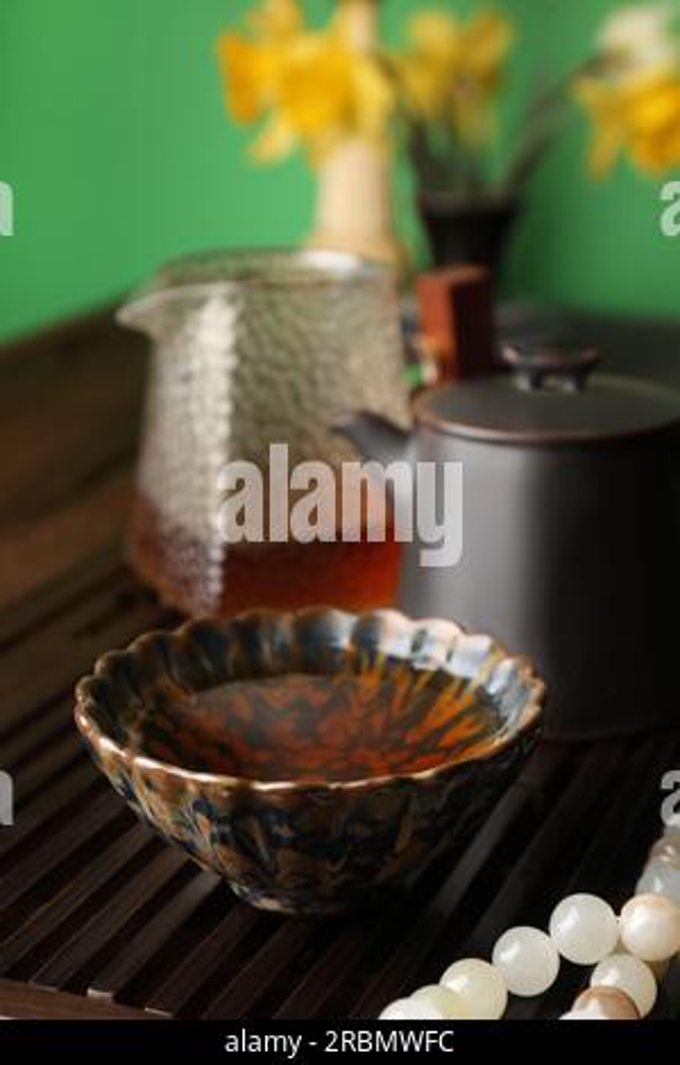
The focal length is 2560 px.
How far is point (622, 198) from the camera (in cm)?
103.8
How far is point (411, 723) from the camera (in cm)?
51.8
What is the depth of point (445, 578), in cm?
55.4
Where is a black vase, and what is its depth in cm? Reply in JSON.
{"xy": [468, 227], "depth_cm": 90.7}
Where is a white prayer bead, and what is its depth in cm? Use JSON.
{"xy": [583, 930], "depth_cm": 47.1}
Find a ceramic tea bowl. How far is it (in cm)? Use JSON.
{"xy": [311, 746], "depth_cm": 51.3}
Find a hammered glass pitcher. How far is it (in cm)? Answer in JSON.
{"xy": [252, 402], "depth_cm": 60.9}
